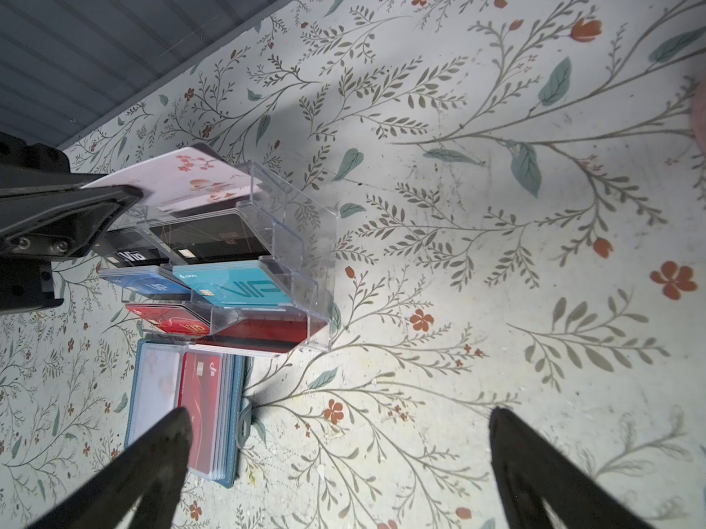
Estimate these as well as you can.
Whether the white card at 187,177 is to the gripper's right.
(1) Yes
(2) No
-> 2
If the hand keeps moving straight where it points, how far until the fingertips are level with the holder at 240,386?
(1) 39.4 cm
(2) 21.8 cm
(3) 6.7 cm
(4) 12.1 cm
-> 4
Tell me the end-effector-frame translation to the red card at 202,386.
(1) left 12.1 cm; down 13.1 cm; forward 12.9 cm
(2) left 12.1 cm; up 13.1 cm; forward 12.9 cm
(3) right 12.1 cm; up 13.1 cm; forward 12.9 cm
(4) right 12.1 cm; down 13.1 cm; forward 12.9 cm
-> 1
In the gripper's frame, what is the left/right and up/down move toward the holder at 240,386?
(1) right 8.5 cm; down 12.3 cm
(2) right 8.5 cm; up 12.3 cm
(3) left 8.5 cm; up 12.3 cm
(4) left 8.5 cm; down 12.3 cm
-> 4
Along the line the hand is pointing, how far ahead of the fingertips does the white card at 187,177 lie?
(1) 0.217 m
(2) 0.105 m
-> 2
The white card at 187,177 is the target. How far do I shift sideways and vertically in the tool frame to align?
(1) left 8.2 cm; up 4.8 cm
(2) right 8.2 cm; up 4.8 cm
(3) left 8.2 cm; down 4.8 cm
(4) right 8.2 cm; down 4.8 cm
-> 1
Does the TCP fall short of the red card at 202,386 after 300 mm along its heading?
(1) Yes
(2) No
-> 2
